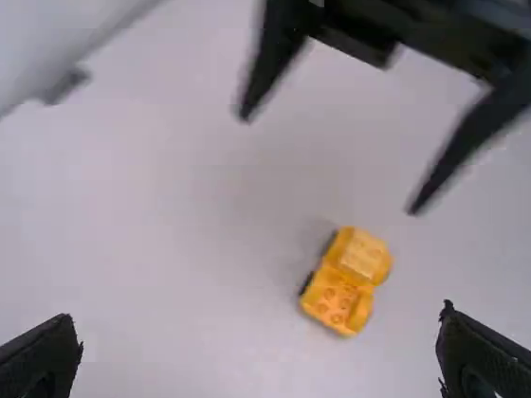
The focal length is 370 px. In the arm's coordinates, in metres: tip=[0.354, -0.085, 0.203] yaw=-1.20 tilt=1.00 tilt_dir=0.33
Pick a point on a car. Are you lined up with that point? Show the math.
Car: at (346, 280)
Spot straight below the gripper: (240, 392)
Error right in the picture ≈ 0.093 m
Error up in the picture ≈ 0.088 m
Picture right, in the arm's axes = (cos(yaw), sin(yaw)) = (cos(-1.20), sin(-1.20)) = (0.362, -0.932)
Picture up, in the arm's axes = (-sin(yaw), cos(yaw)) = (0.932, 0.362)
Move = error right * picture right + error up * picture up = 0.093 * (0.362, -0.932) + 0.088 * (0.932, 0.362) = (0.116, -0.055) m
Target = tip + move = (0.354, -0.085) + (0.116, -0.055) = (0.470, -0.140) m
Length of the move = sqrt(0.116^2 + (-0.055)^2) = 0.128 m
Lined up (within 0.02 m)? 0.128 >= 0.02, so no
